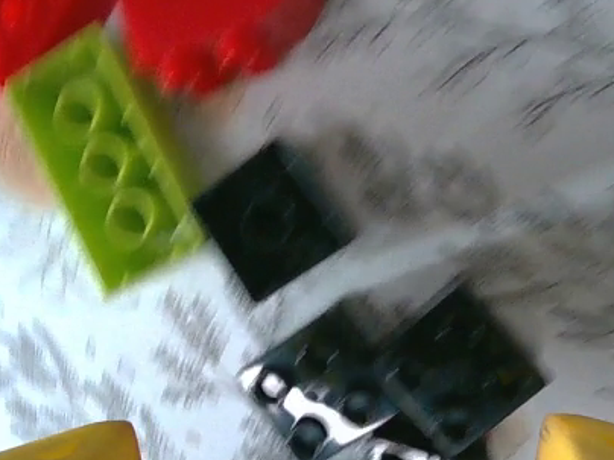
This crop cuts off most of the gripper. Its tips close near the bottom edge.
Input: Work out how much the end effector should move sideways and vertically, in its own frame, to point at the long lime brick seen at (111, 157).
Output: 5.9cm left; 2.0cm up
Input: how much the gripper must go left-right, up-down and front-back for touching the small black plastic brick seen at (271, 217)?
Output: 1.6cm left; 1.0cm up; 6.5cm forward
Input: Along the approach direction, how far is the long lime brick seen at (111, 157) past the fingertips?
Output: 8.2cm
